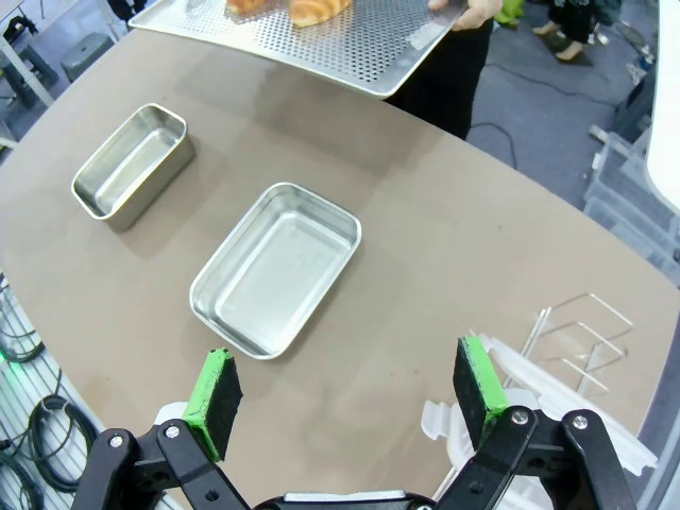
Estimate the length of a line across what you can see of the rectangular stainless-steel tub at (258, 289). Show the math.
True span ≈ 12.7 cm
Edges: (229, 235), (320, 299)
Span in pixels = √((320 − 229)² + (299 − 235)²) = 111 px
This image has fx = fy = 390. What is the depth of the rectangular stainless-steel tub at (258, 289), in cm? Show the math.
Distance = focal length × true span ÷ span in pixels = 390 × 12.7 ÷ 111 = 44.6 cm
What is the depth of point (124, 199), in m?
0.45
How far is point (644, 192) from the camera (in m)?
1.40
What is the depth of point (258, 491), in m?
0.37
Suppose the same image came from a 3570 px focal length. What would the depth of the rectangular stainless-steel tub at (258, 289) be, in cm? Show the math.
Distance = focal length × true span ÷ span in pixels = 3570 × 12.7 ÷ 111 = 408.5 cm
